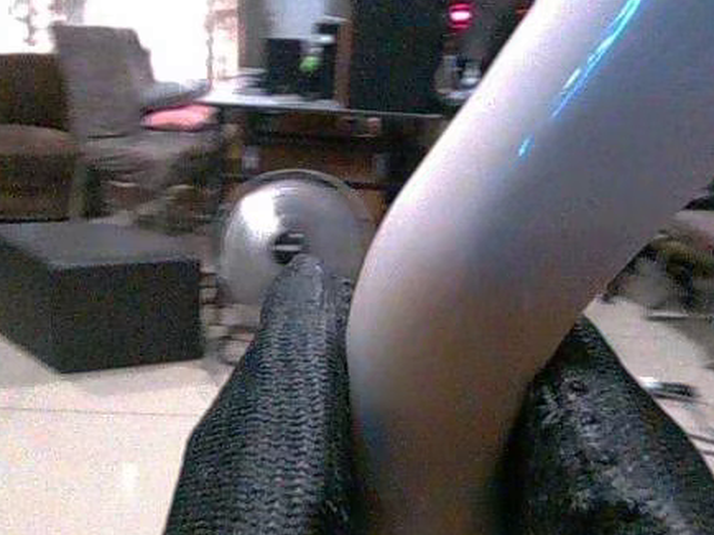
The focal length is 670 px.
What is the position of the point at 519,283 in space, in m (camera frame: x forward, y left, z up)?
(0.062, -0.015, -0.001)

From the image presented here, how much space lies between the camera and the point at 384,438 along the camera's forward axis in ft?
0.230

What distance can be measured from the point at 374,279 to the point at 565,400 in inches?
0.88

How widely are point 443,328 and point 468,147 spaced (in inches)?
0.69

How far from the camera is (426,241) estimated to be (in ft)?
0.211

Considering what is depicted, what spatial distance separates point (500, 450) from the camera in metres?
0.070

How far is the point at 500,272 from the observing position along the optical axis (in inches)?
2.43

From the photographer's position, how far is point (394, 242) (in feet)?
0.224

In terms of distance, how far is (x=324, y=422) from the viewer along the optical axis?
0.199 feet

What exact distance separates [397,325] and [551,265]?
0.052 ft

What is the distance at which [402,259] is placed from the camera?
2.61 inches

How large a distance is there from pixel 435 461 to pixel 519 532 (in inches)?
0.42

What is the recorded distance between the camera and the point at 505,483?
72 mm

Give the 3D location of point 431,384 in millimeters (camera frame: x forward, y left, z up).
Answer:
(66, -7, -11)

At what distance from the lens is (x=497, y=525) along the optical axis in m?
0.074

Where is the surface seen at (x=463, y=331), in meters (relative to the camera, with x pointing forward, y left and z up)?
(0.064, -0.010, -0.006)

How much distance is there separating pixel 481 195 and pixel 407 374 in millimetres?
19

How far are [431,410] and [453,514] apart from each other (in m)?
0.014
